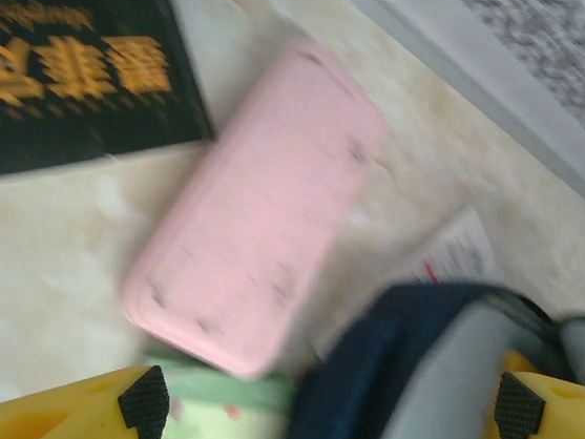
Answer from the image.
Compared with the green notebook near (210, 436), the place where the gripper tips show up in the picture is higher.
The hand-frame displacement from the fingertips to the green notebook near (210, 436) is 0.067 m left, 0.127 m down and 0.088 m forward.
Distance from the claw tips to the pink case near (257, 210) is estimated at 0.154 m.
